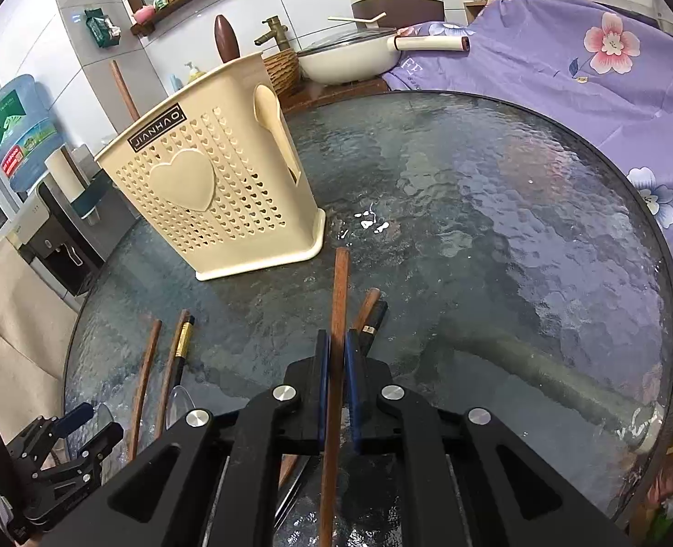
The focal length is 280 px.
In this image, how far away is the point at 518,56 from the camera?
1.252ft

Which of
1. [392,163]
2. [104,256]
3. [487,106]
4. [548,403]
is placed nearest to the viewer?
[548,403]

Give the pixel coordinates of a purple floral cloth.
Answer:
(564,69)

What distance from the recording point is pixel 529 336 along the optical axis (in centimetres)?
13.1

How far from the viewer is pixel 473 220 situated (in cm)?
19.9

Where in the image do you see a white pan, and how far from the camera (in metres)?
(349, 59), 0.530 metres

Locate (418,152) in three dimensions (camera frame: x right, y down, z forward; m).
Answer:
(0.093, -0.136, 0.289)

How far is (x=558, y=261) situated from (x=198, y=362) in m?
0.28

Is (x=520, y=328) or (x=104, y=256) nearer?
(x=520, y=328)

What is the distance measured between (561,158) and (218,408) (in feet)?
1.28

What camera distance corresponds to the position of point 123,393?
19.2 cm

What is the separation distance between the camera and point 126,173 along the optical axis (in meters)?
0.16

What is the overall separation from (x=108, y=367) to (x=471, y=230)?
37.9 centimetres

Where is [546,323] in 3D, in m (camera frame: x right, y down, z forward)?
(0.124, 0.031, 0.131)

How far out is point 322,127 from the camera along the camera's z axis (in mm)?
439

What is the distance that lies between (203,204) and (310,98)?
58.0 cm

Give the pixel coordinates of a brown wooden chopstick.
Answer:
(340, 289)

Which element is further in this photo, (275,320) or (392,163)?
(392,163)

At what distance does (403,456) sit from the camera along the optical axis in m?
0.06

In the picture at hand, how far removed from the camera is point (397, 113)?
15.32 inches
